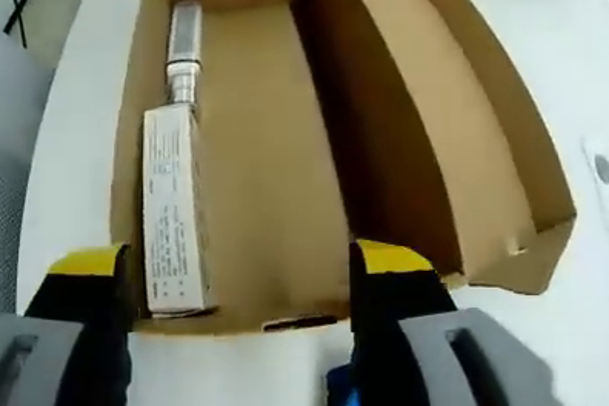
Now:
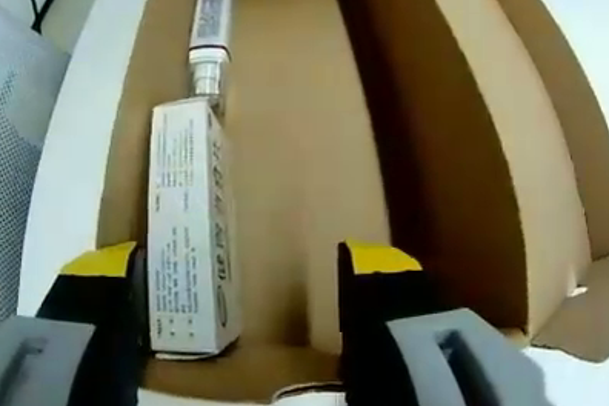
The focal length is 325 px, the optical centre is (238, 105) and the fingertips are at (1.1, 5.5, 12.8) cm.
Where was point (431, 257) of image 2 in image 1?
[382, 229]
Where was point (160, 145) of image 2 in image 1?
[152, 142]
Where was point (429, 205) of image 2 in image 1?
[377, 187]
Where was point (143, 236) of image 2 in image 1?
[137, 217]
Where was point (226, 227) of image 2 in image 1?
[203, 208]
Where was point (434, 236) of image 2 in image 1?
[383, 212]
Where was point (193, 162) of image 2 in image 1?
[178, 155]
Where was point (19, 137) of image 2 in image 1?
[7, 140]
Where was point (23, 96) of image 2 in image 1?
[9, 100]
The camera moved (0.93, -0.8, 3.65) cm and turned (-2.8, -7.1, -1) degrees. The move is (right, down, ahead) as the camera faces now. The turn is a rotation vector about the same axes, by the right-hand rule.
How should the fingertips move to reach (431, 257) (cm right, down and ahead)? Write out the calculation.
In image 1: (382, 229)
Lens distortion: too large to triangulate
Depth ≈ 13.6 cm
Right of the camera ≈ 10.2 cm
Down from the camera ≈ 8.1 cm
Offset = (right, down, depth) - fingertips = (10.2, 8.1, 13.6) - (1.1, 5.5, 12.8) = (9.1, 2.6, 0.8) cm
Would closing now pinch that exact spot? no
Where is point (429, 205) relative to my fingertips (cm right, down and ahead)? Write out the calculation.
In image 1: (377, 187)
Lens distortion: too large to triangulate
Depth ≈ 14.6 cm
Right of the camera ≈ 10.2 cm
Down from the camera ≈ 5.4 cm
Offset = (right, down, depth) - fingertips = (10.2, 5.4, 14.6) - (1.1, 5.5, 12.8) = (9.1, -0.1, 1.8) cm
Would closing now pinch that exact spot? no
